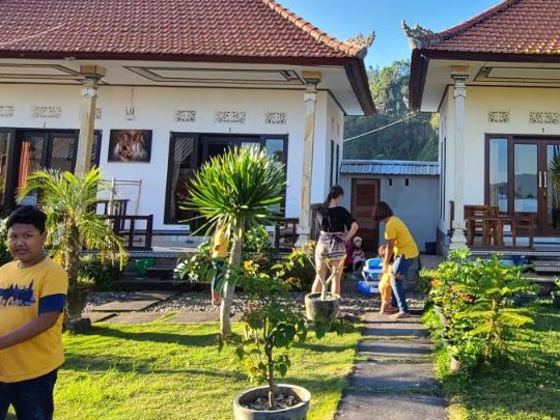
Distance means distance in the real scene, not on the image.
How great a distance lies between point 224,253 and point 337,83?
19.5 feet

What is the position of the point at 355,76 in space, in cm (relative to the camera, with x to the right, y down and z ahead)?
(150, -268, 1020)

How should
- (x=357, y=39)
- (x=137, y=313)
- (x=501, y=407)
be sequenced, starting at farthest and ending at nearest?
(x=357, y=39) > (x=137, y=313) > (x=501, y=407)

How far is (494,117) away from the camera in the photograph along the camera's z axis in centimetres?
1029

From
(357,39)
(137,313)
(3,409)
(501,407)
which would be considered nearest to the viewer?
(3,409)

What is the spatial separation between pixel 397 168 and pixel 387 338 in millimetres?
11163

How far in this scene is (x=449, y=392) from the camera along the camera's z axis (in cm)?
442

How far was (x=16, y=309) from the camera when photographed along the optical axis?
3.28 meters

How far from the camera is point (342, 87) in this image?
38.1 ft

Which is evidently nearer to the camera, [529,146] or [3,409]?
[3,409]

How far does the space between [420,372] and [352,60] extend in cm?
582

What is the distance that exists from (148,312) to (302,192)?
3.09m

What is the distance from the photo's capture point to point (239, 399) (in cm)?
349

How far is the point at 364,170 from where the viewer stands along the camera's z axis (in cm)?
1628

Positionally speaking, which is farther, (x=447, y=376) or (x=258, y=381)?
(x=447, y=376)

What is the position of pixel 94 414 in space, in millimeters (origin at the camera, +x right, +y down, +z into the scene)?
(-1236, 1414, 4566)

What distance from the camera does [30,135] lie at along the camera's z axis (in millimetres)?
13000

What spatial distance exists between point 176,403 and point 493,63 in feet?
24.3

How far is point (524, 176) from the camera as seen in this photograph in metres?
10.3

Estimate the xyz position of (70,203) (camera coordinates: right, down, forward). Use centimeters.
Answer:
(-214, -14, 645)

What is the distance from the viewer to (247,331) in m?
3.74

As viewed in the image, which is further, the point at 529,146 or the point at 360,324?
the point at 529,146

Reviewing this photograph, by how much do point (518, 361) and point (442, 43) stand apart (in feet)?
18.8
